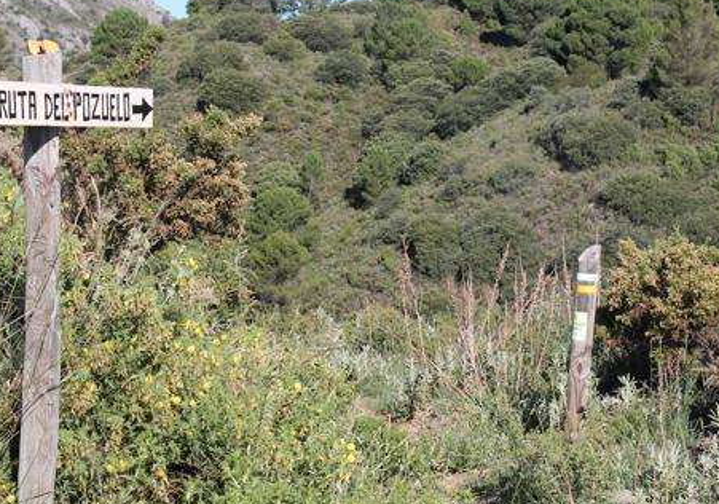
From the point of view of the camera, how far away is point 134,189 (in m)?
12.5

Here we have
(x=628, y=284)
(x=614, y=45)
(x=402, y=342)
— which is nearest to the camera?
(x=628, y=284)

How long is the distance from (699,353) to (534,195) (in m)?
20.8

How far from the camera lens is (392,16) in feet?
150

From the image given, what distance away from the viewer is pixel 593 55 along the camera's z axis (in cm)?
3739

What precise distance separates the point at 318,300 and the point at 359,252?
443 centimetres

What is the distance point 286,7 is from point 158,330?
5238cm

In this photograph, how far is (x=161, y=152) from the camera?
13.0 meters

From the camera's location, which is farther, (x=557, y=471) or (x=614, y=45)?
(x=614, y=45)

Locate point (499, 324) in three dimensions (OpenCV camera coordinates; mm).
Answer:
(1180, 610, 10175)

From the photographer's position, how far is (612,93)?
3233cm

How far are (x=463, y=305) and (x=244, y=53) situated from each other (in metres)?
34.8

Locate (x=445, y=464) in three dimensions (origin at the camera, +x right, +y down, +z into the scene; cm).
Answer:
(54, 133, 754)

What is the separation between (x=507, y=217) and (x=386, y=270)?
120 inches

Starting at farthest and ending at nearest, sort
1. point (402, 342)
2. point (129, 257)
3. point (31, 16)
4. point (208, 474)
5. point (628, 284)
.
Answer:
point (31, 16), point (402, 342), point (628, 284), point (129, 257), point (208, 474)

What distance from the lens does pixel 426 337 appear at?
10881mm

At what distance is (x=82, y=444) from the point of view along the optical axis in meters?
4.60

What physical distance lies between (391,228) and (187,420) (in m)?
24.2

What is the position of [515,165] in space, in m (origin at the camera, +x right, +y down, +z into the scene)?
(3.83, -2.13, 29.80)

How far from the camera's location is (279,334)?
10436 mm

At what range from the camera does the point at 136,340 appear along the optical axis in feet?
16.3

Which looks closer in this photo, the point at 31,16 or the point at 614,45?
the point at 614,45

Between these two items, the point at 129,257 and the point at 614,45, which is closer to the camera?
the point at 129,257
